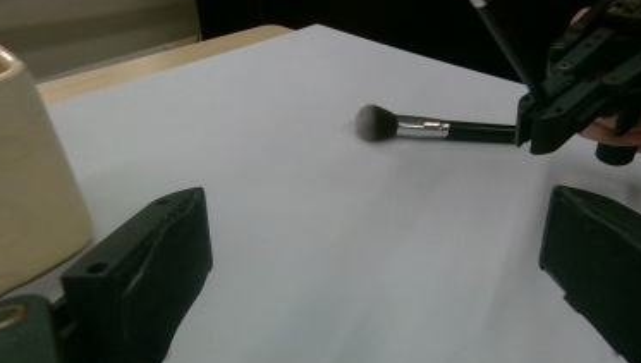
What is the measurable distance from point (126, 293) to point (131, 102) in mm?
353

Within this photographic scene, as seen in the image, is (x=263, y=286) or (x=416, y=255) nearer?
(x=263, y=286)

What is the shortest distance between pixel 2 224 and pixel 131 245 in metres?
0.155

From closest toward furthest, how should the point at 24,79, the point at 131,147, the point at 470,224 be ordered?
the point at 24,79, the point at 470,224, the point at 131,147

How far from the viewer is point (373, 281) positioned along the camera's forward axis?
0.221 m

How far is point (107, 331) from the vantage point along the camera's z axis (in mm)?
62

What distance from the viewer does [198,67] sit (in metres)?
0.447

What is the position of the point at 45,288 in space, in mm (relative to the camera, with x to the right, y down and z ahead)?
(-145, 57, 204)

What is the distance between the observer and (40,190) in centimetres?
18.4

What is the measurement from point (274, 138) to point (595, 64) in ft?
0.786

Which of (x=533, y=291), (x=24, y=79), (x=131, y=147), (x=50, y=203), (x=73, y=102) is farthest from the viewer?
(x=73, y=102)

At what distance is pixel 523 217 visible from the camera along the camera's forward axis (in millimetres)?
275

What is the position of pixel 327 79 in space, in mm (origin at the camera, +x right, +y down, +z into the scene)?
(9, -122, 446)

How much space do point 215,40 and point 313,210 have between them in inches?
16.97

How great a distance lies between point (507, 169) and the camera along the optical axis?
1.064 ft

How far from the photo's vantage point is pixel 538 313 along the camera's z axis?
0.210 meters

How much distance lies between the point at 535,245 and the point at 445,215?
6.4 centimetres

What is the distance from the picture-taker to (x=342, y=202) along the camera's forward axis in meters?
0.275

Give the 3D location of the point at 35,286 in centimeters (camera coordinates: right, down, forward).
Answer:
(-15.1, 5.6, 20.5)

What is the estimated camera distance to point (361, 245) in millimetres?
243

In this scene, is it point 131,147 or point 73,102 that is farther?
point 73,102

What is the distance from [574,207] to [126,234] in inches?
3.70

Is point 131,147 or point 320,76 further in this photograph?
point 320,76
